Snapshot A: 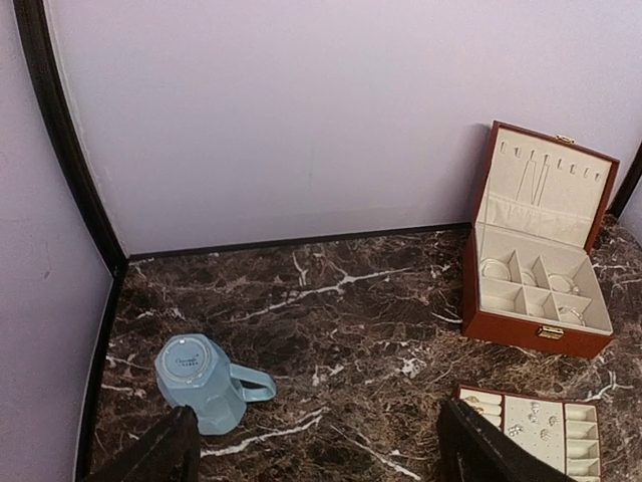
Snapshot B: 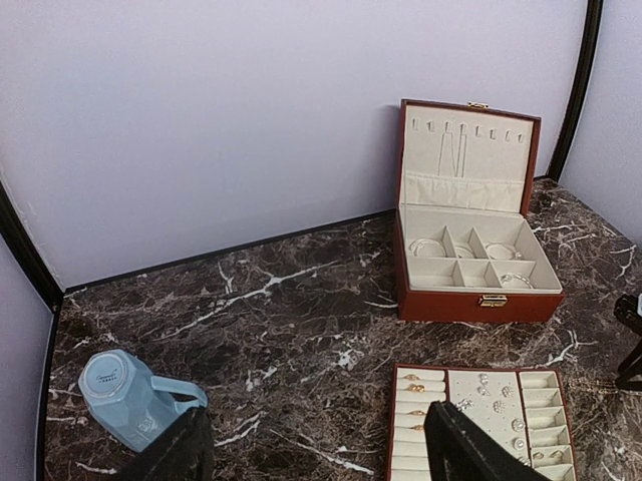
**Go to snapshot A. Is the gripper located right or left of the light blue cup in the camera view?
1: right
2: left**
1

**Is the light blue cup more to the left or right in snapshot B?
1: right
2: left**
2

